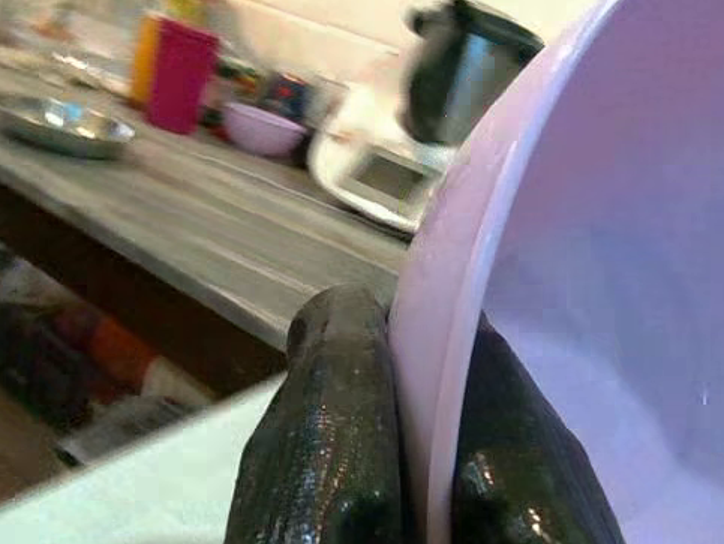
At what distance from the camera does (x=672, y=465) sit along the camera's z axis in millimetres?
146

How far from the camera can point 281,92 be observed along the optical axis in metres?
1.138

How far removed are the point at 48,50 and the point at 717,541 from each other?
122.3cm

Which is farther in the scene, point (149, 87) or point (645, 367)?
point (149, 87)

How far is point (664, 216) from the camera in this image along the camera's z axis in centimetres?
13.1

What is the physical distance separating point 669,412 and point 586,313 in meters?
0.037

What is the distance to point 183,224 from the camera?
543mm

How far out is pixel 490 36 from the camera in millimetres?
814

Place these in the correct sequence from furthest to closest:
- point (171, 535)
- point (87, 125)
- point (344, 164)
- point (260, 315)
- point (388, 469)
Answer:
point (344, 164), point (87, 125), point (260, 315), point (171, 535), point (388, 469)

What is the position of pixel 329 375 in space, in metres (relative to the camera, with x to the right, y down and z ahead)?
(-0.004, 0.011, 0.067)

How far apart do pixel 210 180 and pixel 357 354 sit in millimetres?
715

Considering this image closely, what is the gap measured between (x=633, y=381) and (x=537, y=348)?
0.100 ft

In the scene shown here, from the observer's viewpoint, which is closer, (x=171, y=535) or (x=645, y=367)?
(x=645, y=367)

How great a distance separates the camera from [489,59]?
0.826m

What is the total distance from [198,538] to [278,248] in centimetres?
39.0

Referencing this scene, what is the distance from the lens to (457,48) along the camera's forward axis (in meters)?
0.804

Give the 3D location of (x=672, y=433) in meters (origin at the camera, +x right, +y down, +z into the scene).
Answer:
(0.073, 0.038, 0.147)

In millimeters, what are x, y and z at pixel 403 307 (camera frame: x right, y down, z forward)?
(5, 5, 78)

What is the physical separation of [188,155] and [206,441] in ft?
2.130

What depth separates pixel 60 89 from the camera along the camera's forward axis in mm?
963

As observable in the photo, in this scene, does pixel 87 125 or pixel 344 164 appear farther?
pixel 344 164

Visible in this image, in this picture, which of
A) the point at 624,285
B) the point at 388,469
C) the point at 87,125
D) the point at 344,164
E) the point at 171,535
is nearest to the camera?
the point at 388,469

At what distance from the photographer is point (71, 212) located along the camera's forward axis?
0.494m
